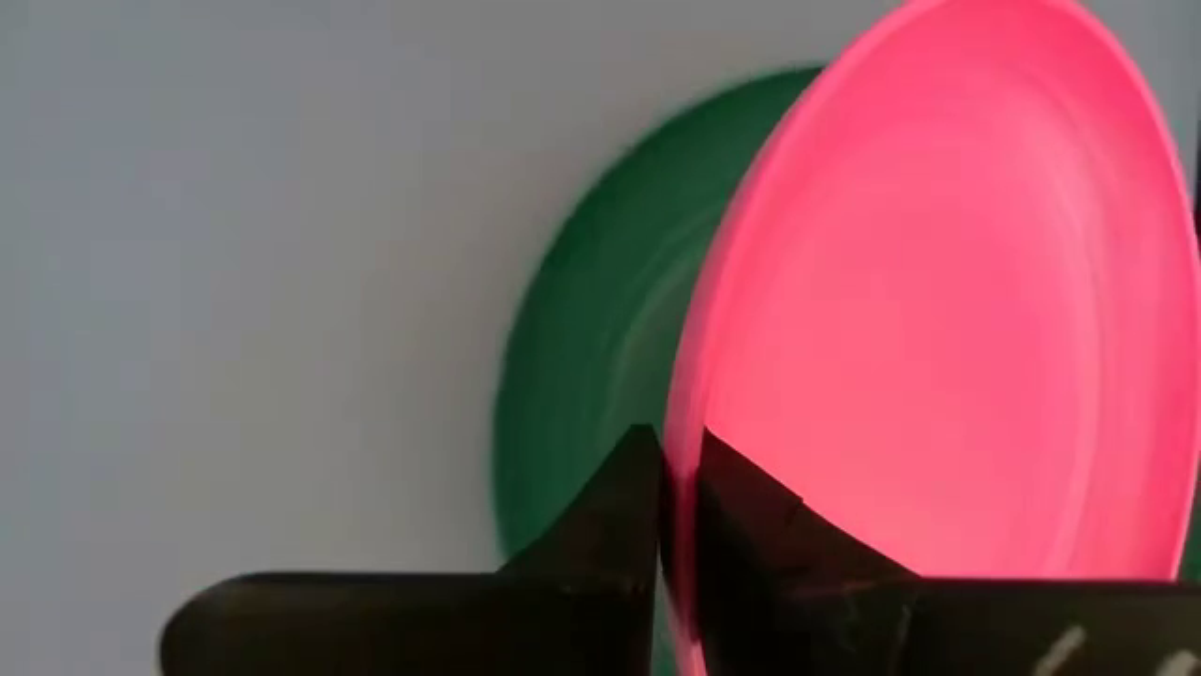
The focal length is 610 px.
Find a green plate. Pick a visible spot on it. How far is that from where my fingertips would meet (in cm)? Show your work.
Where the fingertips would meet: at (662, 451), depth ≈ 11.0 cm
Green plate: at (584, 338), depth ≈ 21.5 cm
Forward = object depth - fingertip depth = 21.5 - 11.0 = 10.5 cm
Right of the fingertips ≈ -1.8 cm
Down from the fingertips ≈ -2.1 cm
Straight-line distance = sqrt(forward^2 + right^2 + down^2) = sqrt(10.5^2 + (-1.8)^2 + (-2.1)^2) = 10.9 cm
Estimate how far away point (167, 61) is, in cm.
20.1
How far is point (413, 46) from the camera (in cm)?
21.1
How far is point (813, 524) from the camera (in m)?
0.069
